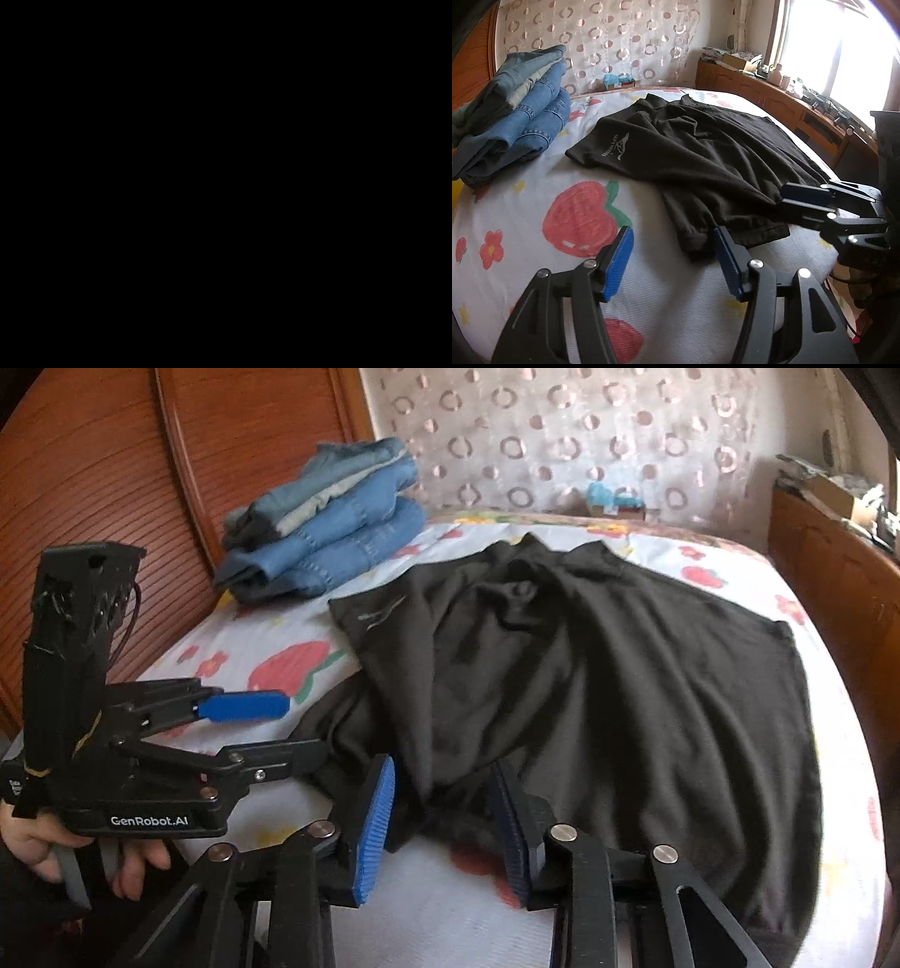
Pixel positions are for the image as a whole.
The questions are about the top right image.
### Which is nearer in depth, the floral-sheeted bed seen at (x=564, y=213) or the surface at (x=675, y=277)?
The surface at (x=675, y=277) is nearer the lens.

### which one is more distant the surface at (x=718, y=245) or the surface at (x=750, y=204)
The surface at (x=750, y=204), by depth.

### Which has the lower depth value, the surface at (x=624, y=262) or the surface at (x=745, y=268)?
The surface at (x=745, y=268) is closer.

### Compute the depth of the surface at (x=704, y=313) in camera coordinates. [centimetres]
The depth is 8.8 cm.

